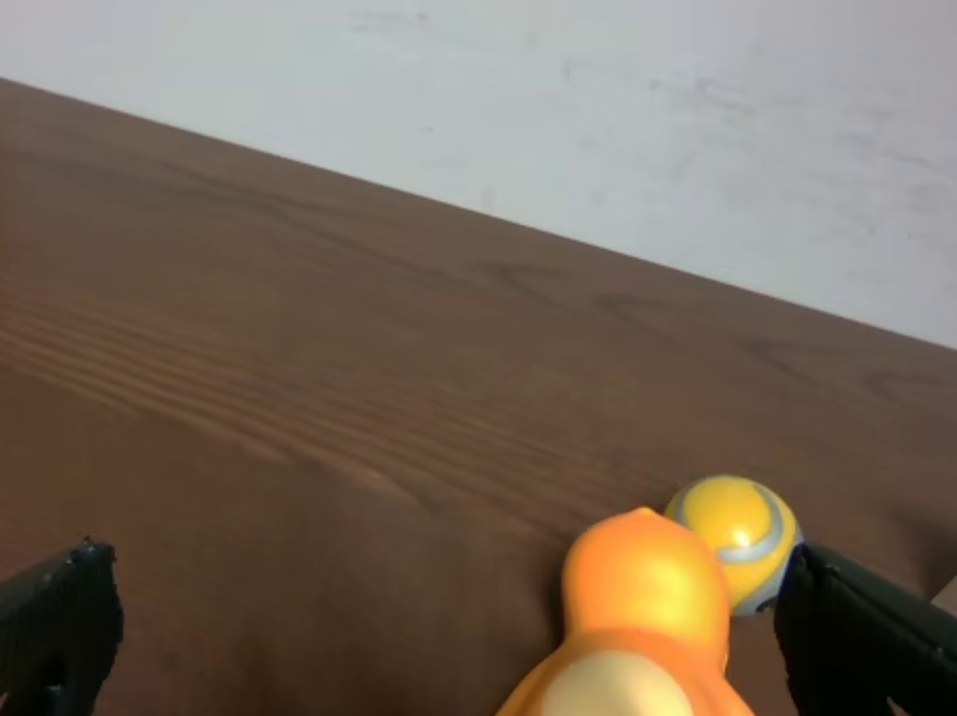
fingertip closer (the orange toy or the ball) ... orange toy
